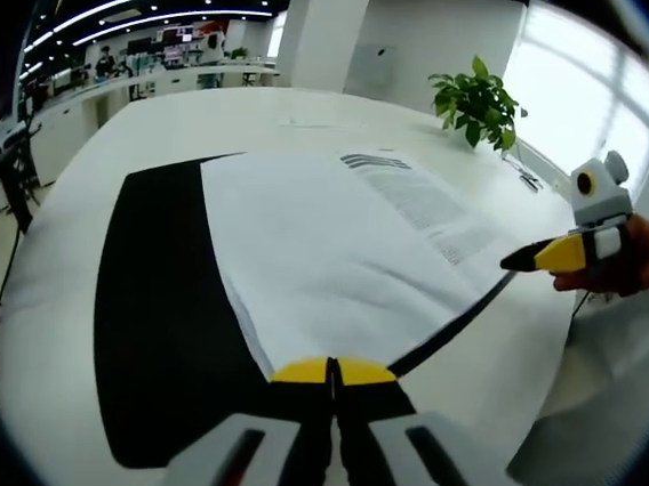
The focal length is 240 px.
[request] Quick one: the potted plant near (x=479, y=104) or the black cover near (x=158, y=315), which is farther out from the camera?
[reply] potted plant
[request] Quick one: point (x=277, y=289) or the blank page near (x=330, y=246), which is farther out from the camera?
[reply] blank page near (x=330, y=246)
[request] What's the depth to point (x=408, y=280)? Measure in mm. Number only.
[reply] 183
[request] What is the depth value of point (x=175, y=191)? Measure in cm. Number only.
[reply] 22.4
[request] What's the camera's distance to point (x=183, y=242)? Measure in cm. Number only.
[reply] 17.6
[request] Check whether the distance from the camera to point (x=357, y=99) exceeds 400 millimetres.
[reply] Yes
